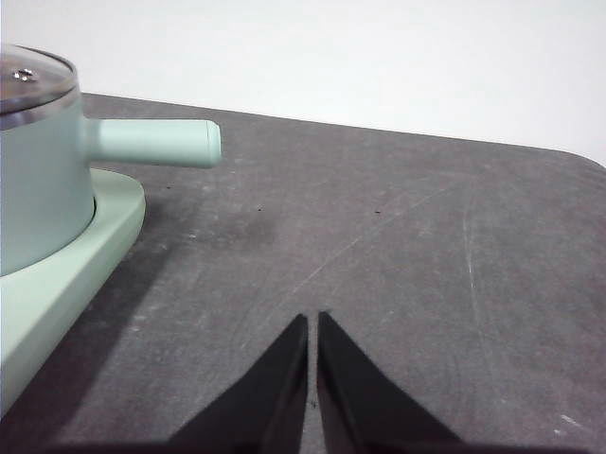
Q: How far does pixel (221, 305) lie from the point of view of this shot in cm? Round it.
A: 31
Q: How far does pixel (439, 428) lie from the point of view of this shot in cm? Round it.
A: 7
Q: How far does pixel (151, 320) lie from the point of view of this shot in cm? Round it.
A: 29
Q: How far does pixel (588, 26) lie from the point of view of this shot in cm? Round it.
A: 61
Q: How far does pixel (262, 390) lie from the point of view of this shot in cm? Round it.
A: 8
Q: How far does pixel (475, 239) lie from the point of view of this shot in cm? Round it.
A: 43
